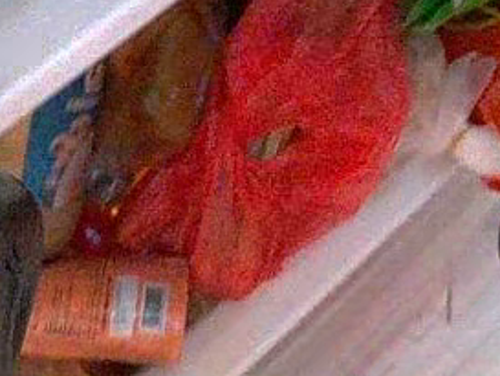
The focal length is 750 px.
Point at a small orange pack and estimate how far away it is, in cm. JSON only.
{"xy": [105, 310], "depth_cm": 29.9}
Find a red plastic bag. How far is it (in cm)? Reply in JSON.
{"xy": [301, 90], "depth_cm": 30.6}
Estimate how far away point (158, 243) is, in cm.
32.8
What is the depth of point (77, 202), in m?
0.317
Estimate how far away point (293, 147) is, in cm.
31.4
